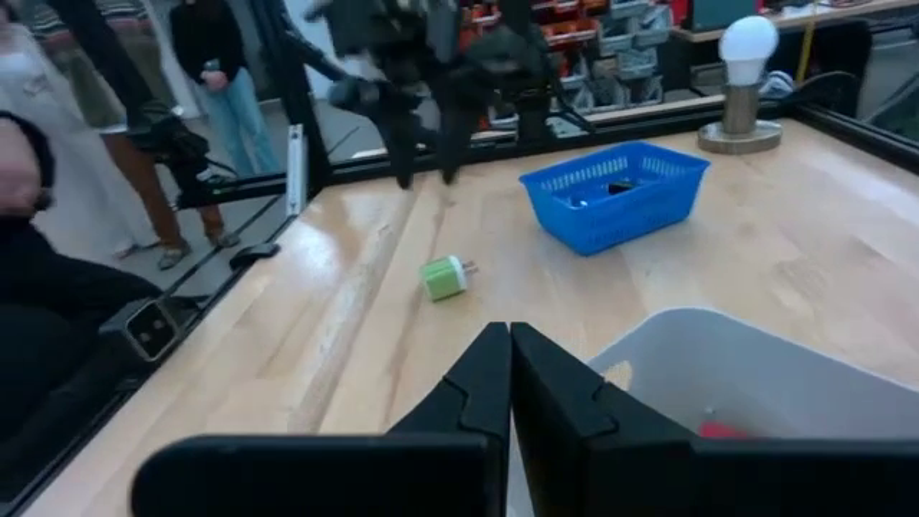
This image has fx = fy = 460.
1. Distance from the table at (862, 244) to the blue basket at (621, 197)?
19.4 cm.
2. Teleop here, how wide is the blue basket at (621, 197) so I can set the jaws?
16.7 cm.
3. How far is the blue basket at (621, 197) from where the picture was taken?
41.3 cm.
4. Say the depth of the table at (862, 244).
37.4 cm.
